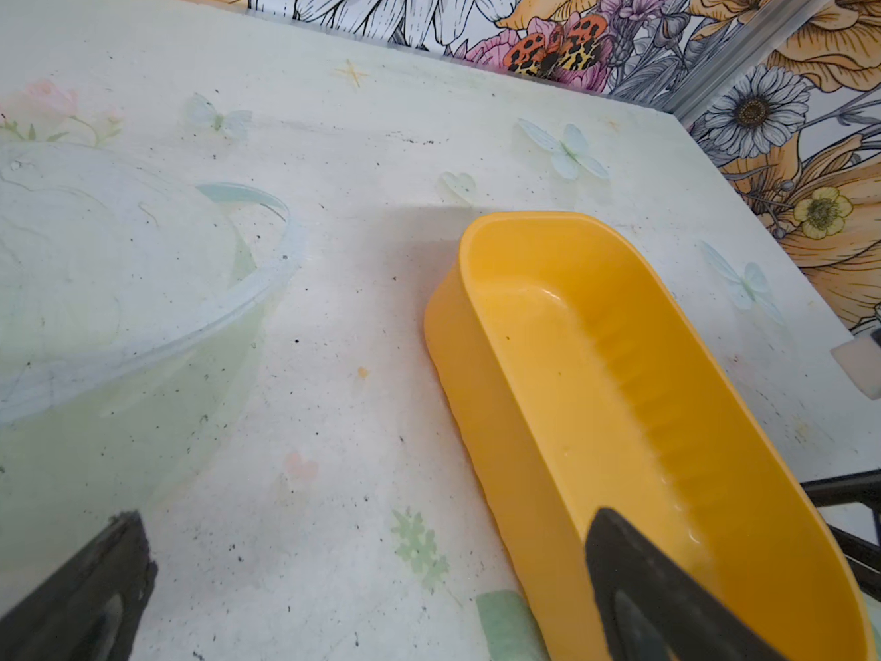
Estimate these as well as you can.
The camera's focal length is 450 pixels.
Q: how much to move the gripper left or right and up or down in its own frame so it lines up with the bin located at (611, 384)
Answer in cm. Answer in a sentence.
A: It's 16.6 cm to the right and 11.0 cm down in the gripper's frame.
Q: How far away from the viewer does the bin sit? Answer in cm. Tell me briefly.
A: Depth: 31.3 cm.
